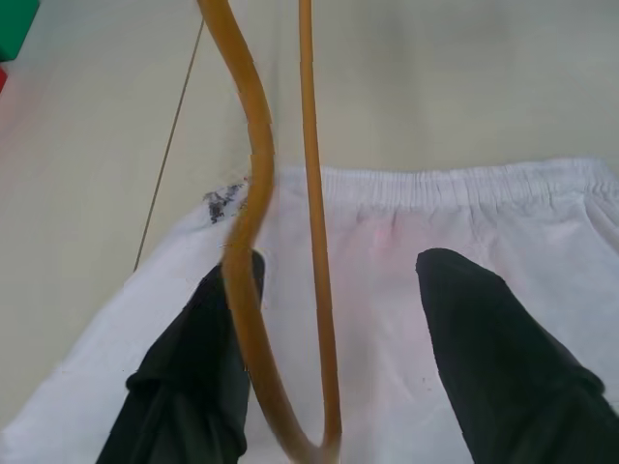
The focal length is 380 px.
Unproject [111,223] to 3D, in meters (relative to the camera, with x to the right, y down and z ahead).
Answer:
(-0.148, -0.008, 0.283)

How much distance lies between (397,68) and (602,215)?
185 millimetres

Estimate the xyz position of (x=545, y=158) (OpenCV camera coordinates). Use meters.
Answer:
(0.162, -0.052, 0.258)

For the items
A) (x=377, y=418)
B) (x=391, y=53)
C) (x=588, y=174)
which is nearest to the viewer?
(x=377, y=418)

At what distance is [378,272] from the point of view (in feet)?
0.754

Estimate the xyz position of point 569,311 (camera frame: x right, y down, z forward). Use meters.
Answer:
(0.145, 0.043, 0.209)

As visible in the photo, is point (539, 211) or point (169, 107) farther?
point (169, 107)

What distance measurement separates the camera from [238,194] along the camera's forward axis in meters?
0.231

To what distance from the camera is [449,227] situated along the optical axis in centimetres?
23.9

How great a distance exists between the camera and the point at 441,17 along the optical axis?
335 mm

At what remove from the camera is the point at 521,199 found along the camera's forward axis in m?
0.243

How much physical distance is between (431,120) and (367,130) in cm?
4.9

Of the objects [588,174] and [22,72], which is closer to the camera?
[588,174]

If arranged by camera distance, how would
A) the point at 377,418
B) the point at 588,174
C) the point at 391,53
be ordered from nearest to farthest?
the point at 377,418 → the point at 588,174 → the point at 391,53

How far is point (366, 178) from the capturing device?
26.4 centimetres

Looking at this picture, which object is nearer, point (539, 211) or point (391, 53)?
point (539, 211)

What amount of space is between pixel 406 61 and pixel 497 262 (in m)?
0.187

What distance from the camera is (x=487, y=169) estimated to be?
256 mm

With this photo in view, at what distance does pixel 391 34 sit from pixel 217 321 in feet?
1.110

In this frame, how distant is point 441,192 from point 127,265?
0.724 feet

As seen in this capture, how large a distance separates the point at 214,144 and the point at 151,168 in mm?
53

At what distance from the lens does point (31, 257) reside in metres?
0.278

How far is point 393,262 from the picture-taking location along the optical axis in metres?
0.232
